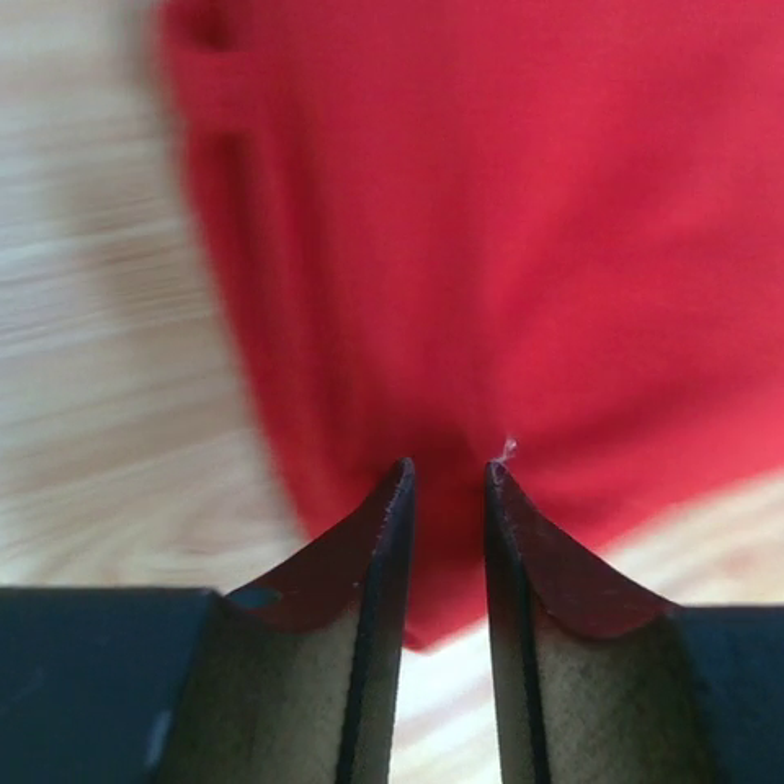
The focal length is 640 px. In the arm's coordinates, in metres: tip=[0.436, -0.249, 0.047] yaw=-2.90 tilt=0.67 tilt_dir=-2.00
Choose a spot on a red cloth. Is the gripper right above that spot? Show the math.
Red cloth: at (645, 240)
Where the gripper would land: (401, 438)
Offset right in the picture ~ 0.074 m
Offset up in the picture ~ 0.050 m
Picture right, in the arm's axes = (cos(yaw), sin(yaw)) = (cos(-2.90), sin(-2.90)) = (-0.971, -0.239)
Picture up, in the arm's axes = (-sin(yaw), cos(yaw)) = (0.239, -0.971)
Move = offset right * picture right + offset up * picture up = 0.074 * (-0.971, -0.239) + 0.050 * (0.239, -0.971) = (-0.060, -0.066) m
New position = tip + move = (0.436, -0.249) + (-0.060, -0.066) = (0.376, -0.315) m
Distance to move = sqrt((-0.060)**2 + (-0.066)**2) = 0.089 m
Lined up (within 0.02 m)? 0.089 >= 0.02, so no
